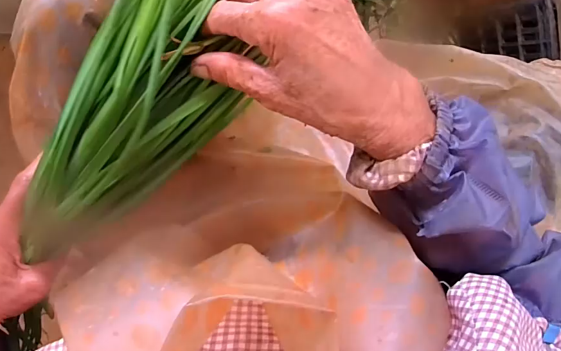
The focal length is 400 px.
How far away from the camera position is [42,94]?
24.6 centimetres

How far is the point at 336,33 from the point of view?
204 mm

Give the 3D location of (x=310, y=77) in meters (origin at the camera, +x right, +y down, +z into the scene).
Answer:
(0.017, -0.051, 0.205)

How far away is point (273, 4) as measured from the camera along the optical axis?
196mm

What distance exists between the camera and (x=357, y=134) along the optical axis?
22.1cm

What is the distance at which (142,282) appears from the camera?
0.212 metres

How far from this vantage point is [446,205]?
227 mm

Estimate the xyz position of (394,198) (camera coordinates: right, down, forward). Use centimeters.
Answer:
(7.6, 1.6, 25.2)

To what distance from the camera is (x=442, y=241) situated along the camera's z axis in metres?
0.252

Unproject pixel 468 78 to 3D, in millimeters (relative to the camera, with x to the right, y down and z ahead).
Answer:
(225, -97, 410)

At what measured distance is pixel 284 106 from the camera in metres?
0.224

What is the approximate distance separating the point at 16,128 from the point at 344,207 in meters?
0.266

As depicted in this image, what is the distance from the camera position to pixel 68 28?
226mm
